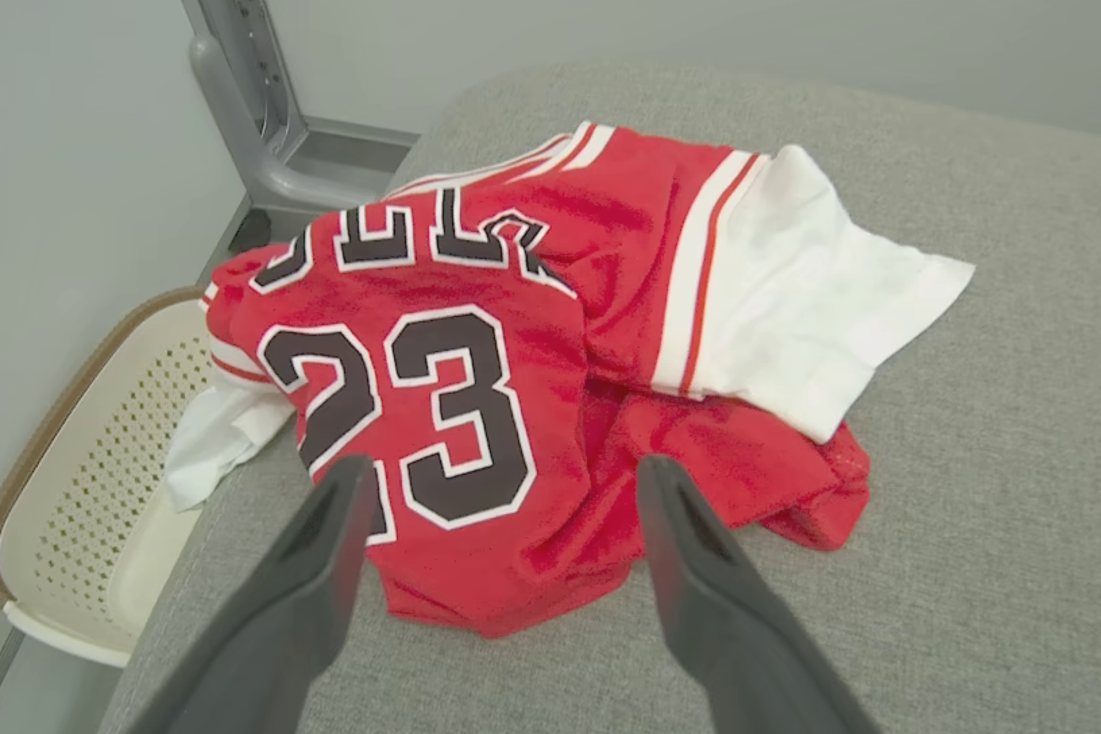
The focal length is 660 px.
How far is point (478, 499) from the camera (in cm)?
21.2
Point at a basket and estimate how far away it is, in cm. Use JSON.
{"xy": [84, 540], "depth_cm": 54.3}
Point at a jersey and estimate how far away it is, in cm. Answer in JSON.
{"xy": [561, 231], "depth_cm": 24.3}
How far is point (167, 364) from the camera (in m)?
0.61
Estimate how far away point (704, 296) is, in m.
0.23
